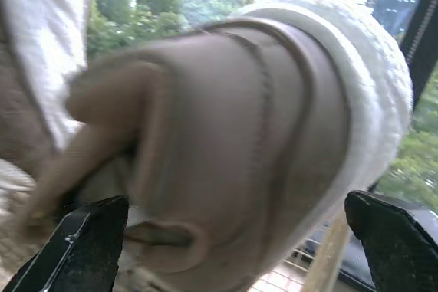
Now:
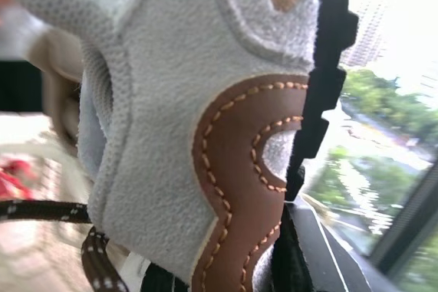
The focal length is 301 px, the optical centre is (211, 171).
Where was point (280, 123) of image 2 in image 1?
moved
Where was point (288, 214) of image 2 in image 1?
on the gripper
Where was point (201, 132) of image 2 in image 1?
moved
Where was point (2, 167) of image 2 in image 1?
out of view
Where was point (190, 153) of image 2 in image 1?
moved
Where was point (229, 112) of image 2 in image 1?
moved
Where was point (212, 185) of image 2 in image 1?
moved
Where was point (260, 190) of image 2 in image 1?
moved
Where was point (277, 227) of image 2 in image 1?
moved
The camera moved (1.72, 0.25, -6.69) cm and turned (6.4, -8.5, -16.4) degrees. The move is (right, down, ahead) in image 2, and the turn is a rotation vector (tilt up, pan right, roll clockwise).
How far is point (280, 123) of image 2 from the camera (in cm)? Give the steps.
Match in image 1: it moved, so can't triangulate
Depth ≈ 5.8 cm
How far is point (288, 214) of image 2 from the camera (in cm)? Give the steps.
Match in image 1: it moves with the camera, so can't triangulate
Depth ≈ 7.4 cm
